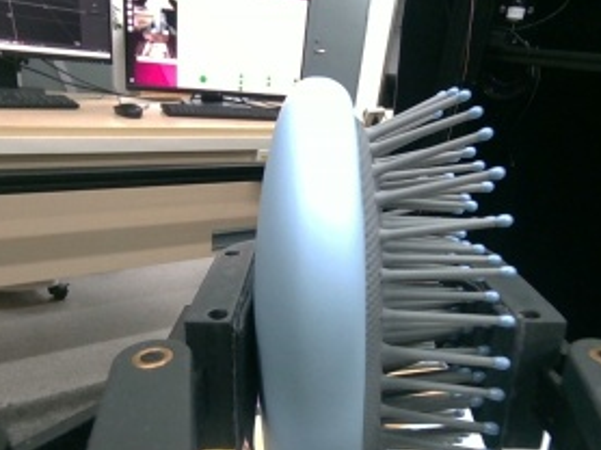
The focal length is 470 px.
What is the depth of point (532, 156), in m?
1.338
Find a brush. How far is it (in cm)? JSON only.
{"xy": [372, 269], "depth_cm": 7.9}
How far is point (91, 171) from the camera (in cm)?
91.0
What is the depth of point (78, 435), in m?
0.072
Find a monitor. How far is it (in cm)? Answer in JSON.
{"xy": [215, 44], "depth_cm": 153.1}
